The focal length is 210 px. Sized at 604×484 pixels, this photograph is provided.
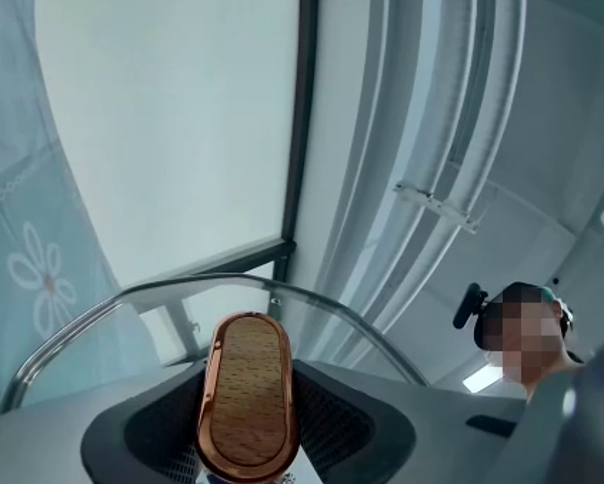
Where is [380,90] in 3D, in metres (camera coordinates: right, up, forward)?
(0.421, 0.745, 0.978)

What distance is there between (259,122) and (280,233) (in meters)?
0.77

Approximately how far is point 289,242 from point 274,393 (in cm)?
148.3

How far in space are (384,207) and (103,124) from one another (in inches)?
55.37

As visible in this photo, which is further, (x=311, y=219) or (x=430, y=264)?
(x=311, y=219)

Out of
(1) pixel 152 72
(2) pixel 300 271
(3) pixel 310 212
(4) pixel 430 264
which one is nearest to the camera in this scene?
(1) pixel 152 72

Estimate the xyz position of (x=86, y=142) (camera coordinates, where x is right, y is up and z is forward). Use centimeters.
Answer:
(-76.1, 39.8, 50.6)

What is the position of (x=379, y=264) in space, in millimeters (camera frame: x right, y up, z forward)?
(483, -138, 1357)

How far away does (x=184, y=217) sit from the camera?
3.187 feet

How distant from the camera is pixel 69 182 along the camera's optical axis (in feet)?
1.00

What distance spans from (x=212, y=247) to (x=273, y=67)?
3.354ft

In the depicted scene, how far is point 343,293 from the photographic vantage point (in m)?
1.68

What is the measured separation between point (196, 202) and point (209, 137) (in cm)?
32.0

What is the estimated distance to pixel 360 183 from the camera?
1250 mm

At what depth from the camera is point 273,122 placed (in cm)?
105.8

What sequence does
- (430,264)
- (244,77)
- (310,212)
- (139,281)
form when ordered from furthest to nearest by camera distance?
1. (310,212)
2. (430,264)
3. (139,281)
4. (244,77)

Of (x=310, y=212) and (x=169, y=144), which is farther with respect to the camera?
(x=310, y=212)

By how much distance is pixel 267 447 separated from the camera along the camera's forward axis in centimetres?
5.8

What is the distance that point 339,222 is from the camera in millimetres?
1303

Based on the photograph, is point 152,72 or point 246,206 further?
point 246,206

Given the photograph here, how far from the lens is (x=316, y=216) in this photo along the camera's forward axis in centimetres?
133.2

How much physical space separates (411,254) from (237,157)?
1.07 meters

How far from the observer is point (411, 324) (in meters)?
1.42
